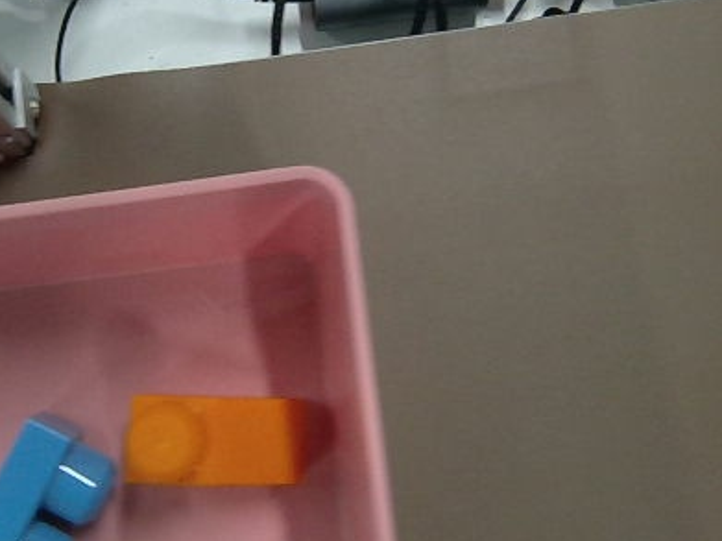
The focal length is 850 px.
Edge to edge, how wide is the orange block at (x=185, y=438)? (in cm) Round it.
3 cm
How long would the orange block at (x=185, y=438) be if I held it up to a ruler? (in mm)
64 mm
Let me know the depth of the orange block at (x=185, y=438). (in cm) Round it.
30 cm
